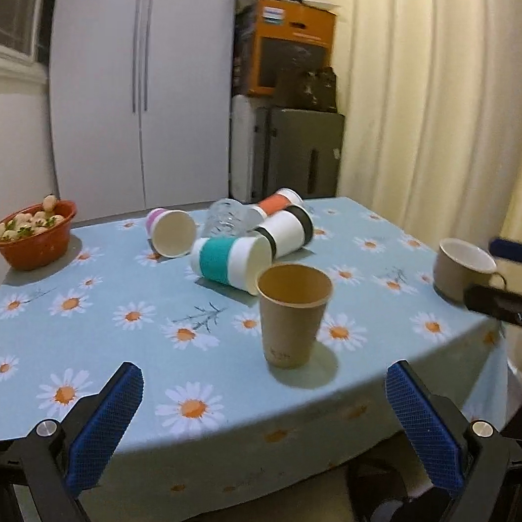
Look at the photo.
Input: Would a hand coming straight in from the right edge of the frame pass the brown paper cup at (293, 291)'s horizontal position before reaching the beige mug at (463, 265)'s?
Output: No
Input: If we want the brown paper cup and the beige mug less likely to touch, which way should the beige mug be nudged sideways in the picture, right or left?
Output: Right
